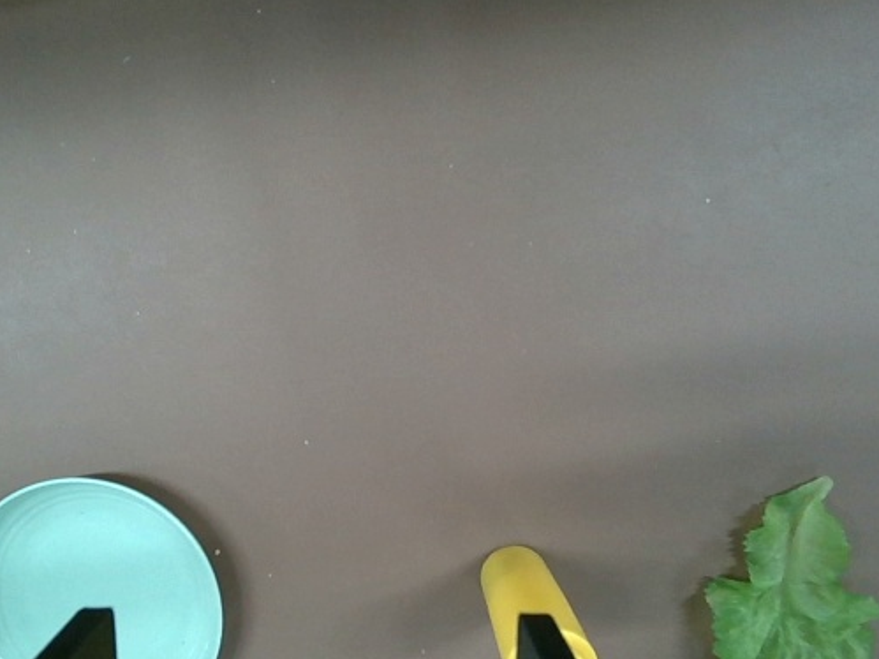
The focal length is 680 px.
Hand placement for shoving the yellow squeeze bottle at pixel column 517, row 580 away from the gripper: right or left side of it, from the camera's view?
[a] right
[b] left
b
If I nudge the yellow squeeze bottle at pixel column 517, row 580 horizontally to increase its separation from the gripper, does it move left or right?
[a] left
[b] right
b
